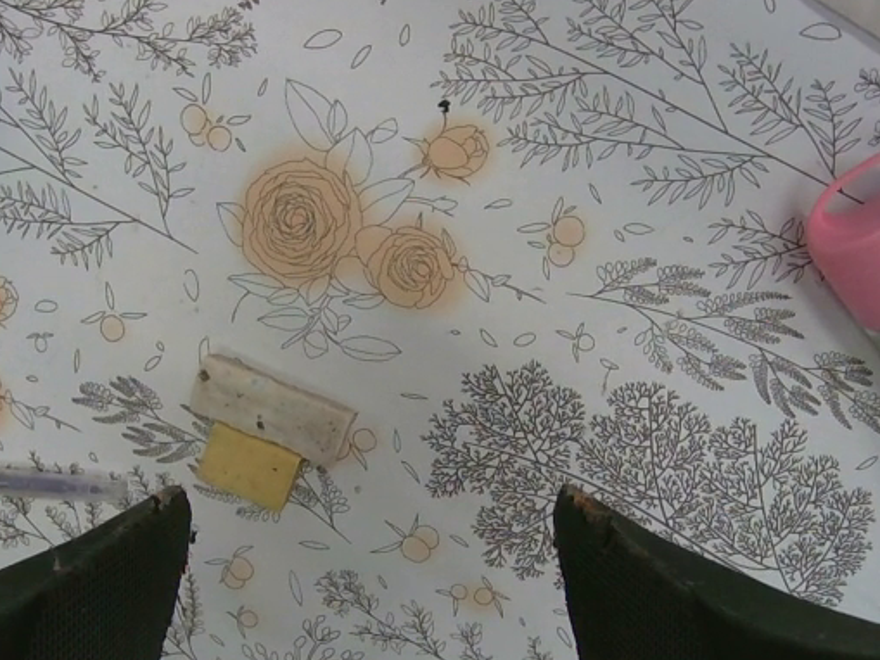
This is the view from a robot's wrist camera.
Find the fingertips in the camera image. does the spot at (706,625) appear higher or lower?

lower

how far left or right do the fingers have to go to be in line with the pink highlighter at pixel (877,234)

right 0.134 m

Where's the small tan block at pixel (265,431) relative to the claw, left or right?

left

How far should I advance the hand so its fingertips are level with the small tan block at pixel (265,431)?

approx. 0.062 m

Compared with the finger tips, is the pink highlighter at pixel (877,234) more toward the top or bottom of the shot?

top

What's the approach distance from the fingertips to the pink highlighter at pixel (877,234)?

approx. 0.070 m

